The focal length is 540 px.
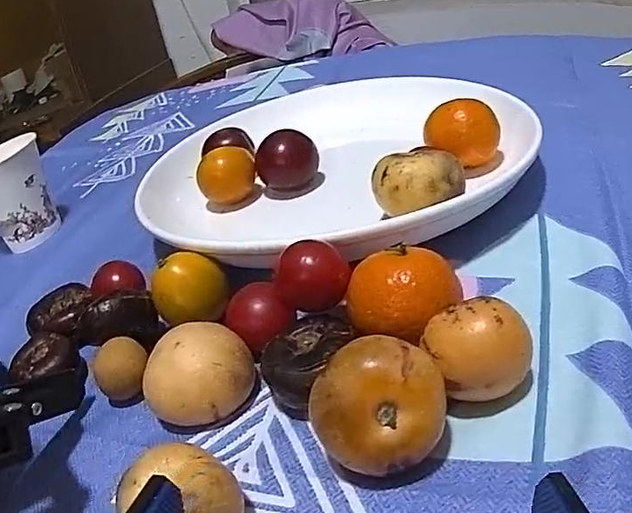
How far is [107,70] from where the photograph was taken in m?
1.278

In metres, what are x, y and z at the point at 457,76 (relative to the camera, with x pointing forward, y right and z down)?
(0.510, 0.136, -0.184)

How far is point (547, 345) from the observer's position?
0.201 m

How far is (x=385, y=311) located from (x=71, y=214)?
356 millimetres

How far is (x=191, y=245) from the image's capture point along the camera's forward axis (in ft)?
0.842

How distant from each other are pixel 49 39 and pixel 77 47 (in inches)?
15.13

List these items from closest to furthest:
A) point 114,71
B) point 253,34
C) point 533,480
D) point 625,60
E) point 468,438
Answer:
point 533,480, point 468,438, point 625,60, point 253,34, point 114,71

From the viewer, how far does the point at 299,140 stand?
0.331m

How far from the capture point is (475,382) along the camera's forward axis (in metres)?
0.171

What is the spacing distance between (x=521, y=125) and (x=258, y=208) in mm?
172

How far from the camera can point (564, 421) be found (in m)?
0.168

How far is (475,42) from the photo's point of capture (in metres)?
0.598

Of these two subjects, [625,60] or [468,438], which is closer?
[468,438]

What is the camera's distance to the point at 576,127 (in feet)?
1.218

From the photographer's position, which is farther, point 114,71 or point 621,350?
point 114,71

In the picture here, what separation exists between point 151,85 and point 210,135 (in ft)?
3.925

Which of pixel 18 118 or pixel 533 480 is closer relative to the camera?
pixel 533 480

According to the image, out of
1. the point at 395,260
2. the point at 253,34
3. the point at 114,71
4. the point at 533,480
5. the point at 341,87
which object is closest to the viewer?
the point at 533,480

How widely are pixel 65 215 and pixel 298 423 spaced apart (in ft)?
1.154

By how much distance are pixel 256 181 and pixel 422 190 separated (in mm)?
153

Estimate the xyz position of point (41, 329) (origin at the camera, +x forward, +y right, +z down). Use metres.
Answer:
(0.269, -0.151, 0.035)

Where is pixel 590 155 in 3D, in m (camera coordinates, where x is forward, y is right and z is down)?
(0.328, 0.181, -0.074)

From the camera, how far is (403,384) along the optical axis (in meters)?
0.157
